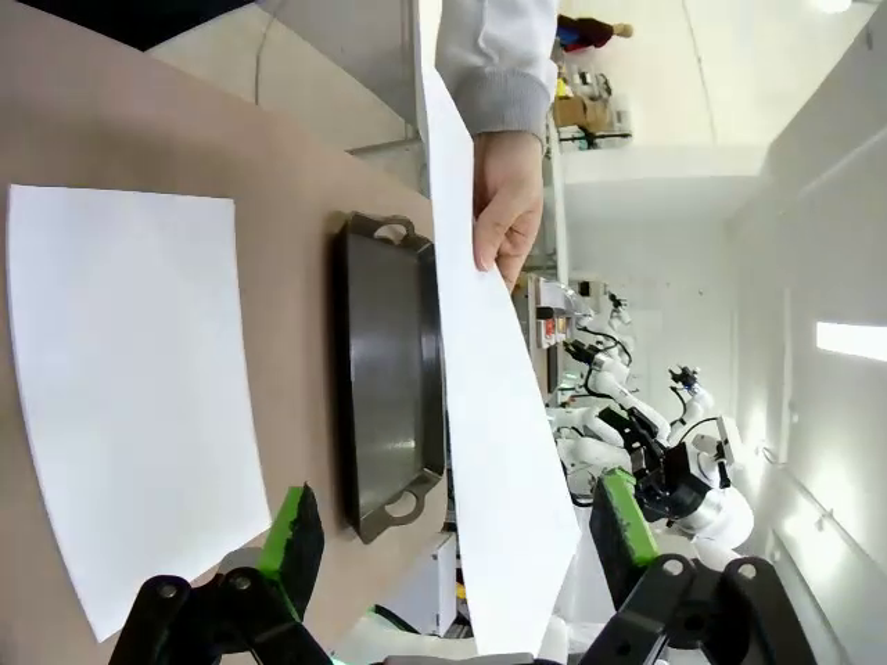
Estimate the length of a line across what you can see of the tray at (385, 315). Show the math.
Real size ≈ 41.5 cm
Edges: (382, 221), (397, 525)
Size in pixels = √((397 − 382)² + (525 − 221)²) = 304 px
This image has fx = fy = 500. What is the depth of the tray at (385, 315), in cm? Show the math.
Distance from the camera = focal length × real size ÷ size in pixels = 500 × 41.5 ÷ 304 = 68.3 cm
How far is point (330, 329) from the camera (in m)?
0.553
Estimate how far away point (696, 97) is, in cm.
432.8
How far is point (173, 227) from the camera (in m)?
0.332
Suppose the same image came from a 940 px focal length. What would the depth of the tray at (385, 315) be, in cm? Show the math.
Distance from the camera = focal length × real size ÷ size in pixels = 940 × 41.5 ÷ 304 = 128.3 cm
